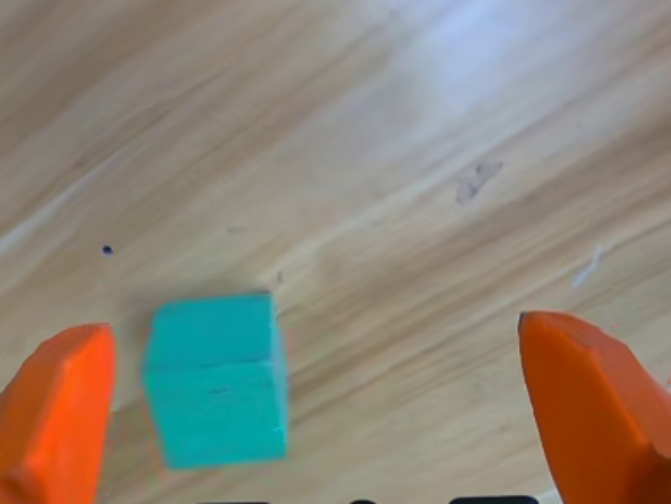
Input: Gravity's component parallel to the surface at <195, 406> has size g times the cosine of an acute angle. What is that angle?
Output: 89°
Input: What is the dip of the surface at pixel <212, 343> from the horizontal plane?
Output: 89°
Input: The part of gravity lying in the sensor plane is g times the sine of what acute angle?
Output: 28°
